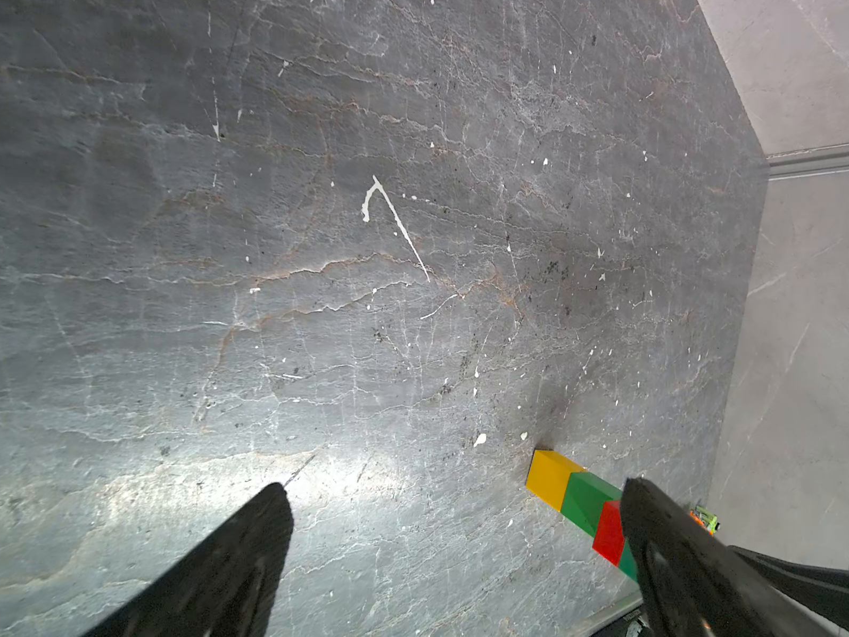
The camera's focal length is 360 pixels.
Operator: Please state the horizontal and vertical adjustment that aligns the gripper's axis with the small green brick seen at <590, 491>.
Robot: right by 0.098 metres; down by 0.152 metres
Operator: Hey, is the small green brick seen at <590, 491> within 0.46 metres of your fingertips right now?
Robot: yes
